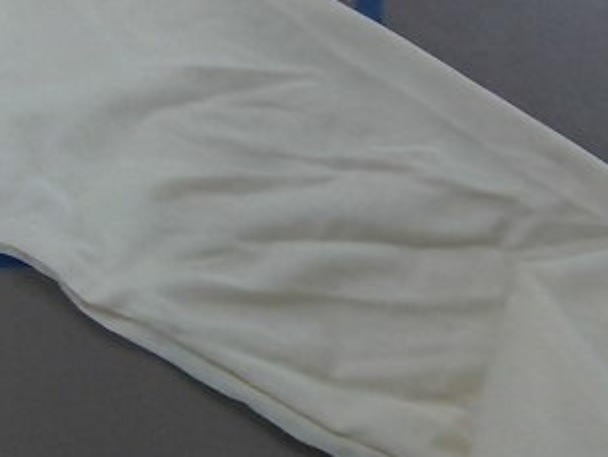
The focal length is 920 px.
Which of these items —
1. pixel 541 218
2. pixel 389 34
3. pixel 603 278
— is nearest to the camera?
pixel 603 278

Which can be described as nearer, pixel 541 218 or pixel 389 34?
pixel 541 218

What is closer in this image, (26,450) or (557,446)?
(557,446)

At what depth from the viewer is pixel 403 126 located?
31.3cm

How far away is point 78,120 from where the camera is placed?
343 millimetres

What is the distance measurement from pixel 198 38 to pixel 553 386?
194mm

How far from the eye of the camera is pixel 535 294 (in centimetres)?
26.3

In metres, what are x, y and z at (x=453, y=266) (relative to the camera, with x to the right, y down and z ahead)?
(0.049, 0.012, 0.299)

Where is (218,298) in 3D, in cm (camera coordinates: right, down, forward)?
(-2.9, 2.3, 31.6)

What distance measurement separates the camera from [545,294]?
26.6cm

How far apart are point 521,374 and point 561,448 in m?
0.030

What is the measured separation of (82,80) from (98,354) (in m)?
0.101

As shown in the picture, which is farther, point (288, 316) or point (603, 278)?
point (288, 316)

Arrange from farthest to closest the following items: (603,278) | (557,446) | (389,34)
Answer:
1. (389,34)
2. (603,278)
3. (557,446)

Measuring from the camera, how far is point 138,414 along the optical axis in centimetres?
31.5

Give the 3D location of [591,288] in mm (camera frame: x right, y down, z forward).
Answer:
(86, 18, 273)

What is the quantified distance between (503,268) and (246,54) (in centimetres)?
12.0

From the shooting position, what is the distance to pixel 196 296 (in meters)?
0.318

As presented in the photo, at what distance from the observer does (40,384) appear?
32.6cm

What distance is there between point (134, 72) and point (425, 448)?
0.169 m

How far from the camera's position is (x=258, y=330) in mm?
310

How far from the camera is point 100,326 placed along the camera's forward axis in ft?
1.066

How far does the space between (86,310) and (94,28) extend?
0.105 meters
